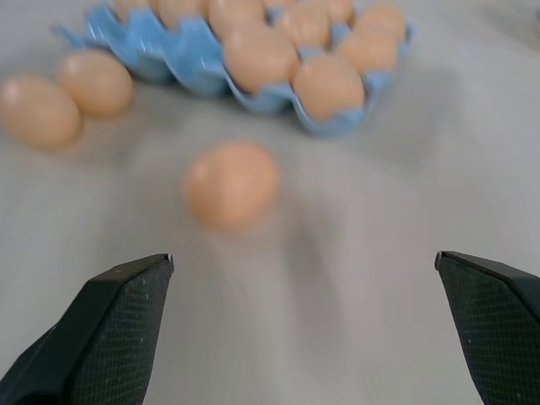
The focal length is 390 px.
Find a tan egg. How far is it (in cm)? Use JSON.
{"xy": [36, 111], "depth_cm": 22.1}
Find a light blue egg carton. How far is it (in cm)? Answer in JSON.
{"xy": [185, 53], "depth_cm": 27.9}
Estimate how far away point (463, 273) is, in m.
0.091
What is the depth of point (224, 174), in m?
0.187
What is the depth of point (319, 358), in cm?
15.4
